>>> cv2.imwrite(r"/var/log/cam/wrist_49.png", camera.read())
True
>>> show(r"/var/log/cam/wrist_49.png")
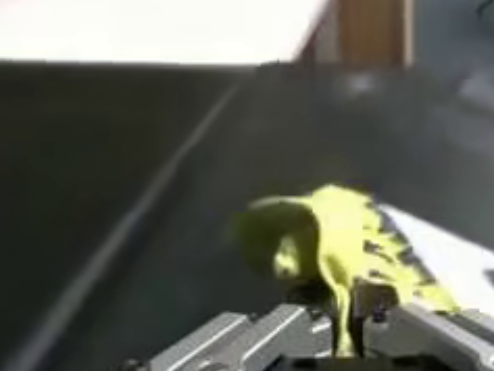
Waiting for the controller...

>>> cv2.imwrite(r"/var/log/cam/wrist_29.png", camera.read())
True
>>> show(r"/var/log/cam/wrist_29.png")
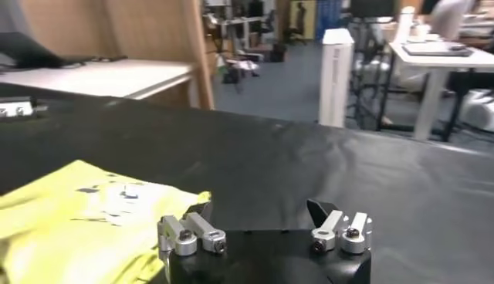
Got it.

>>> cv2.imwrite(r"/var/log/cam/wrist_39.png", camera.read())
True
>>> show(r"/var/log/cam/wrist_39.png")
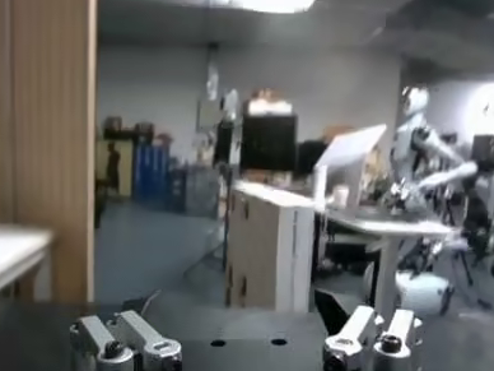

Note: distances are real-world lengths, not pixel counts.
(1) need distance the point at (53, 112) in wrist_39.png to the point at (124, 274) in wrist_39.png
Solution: 2.383 m
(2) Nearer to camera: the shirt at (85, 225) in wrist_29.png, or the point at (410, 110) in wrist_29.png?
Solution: It looks like the shirt at (85, 225) in wrist_29.png is nearer.
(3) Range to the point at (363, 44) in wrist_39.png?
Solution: The point at (363, 44) in wrist_39.png sits about 6.605 m away.
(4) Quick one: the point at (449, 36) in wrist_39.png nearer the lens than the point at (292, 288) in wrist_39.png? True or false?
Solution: false
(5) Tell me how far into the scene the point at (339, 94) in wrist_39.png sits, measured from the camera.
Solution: 6.749 m.
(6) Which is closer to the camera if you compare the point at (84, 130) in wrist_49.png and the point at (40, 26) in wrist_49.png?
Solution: Pretty sure it's the point at (84, 130) in wrist_49.png.
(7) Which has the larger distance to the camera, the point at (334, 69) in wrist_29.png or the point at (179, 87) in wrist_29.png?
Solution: The point at (179, 87) in wrist_29.png, I'd say.
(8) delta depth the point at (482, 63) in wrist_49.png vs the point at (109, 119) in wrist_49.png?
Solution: Something like 2.134 m.
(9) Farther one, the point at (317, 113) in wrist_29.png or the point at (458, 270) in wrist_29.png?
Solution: The more distant is the point at (317, 113) in wrist_29.png.
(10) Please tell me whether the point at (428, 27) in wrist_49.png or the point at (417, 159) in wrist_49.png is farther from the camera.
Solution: Probably the point at (428, 27) in wrist_49.png.
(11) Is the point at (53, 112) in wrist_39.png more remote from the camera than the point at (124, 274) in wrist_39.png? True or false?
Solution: false
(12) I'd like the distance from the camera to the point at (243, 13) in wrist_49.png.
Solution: Maybe 0.864 m.
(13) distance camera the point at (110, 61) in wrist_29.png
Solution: Maybe 1.490 m.
